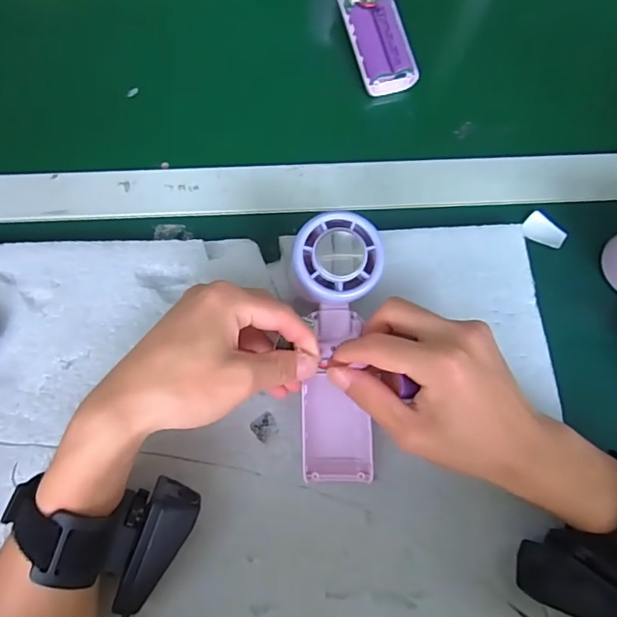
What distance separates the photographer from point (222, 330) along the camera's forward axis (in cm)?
24.9

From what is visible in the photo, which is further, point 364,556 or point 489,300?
point 489,300

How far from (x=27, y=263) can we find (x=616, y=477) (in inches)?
15.37

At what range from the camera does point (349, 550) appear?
12.02 inches

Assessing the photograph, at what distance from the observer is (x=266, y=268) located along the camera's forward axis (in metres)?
0.347

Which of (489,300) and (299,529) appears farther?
(489,300)

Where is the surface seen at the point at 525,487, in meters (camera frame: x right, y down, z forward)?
(0.114, 0.096, 0.277)

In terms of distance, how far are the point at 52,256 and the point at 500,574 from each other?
1.181 ft

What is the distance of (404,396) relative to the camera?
0.935ft

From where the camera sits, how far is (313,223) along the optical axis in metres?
0.301

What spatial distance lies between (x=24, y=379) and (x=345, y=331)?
0.714 ft

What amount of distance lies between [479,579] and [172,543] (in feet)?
0.610

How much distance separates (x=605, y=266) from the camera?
377 millimetres

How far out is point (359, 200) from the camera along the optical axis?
37.5 cm

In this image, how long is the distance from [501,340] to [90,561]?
0.944 ft

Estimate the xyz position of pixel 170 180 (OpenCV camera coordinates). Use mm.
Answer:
(-110, -101, 370)

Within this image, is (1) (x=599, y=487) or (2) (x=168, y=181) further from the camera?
(2) (x=168, y=181)

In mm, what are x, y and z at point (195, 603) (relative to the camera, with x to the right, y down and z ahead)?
(-68, 177, 285)

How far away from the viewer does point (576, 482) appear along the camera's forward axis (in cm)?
27.9

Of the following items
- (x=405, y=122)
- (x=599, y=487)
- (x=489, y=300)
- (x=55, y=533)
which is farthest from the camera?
(x=405, y=122)

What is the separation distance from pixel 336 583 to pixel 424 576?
53 millimetres

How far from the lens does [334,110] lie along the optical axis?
0.848 m

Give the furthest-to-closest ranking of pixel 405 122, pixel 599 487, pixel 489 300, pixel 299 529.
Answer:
pixel 405 122 → pixel 489 300 → pixel 299 529 → pixel 599 487
